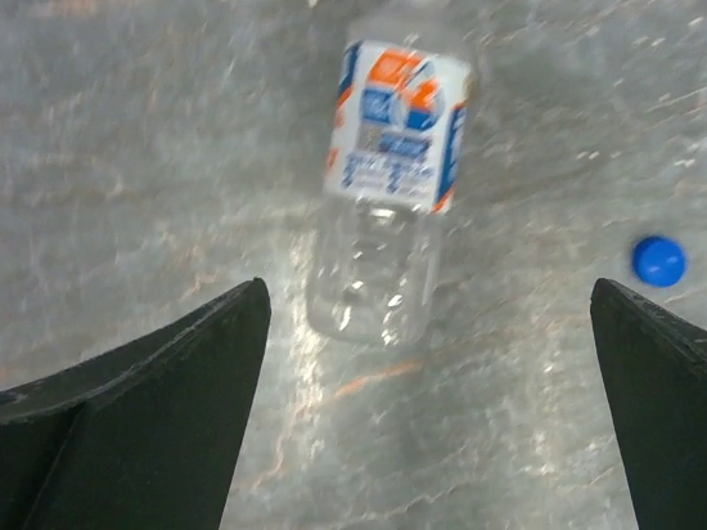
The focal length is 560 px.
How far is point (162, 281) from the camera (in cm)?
31.2
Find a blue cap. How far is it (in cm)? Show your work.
Position in the image: (657, 254)
Opposite edges: (633, 261), (685, 261)
Apparent size = 685 - 633 = 52 px
Physical size ~ 3.1 cm
Depth = focal length * physical size / apparent size = 560 * 3.1 / 52 = 33.4 cm
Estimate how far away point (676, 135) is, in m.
0.334
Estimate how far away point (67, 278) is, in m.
0.307
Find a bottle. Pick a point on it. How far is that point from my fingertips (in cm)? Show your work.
Where the fingertips would meet: at (429, 292), depth ~ 14.9 cm
Bottle: at (406, 72), depth ~ 25.0 cm
Ahead = object depth - fingertip depth = 25.0 - 14.9 = 10.1 cm
Right of the fingertips ~ -1.2 cm
Down from the fingertips ~ -8.6 cm
Distance = sqrt(ahead**2 + right**2 + down**2) = sqrt(10.1**2 + (-1.2)**2 + (-8.6)**2) = 13.3 cm
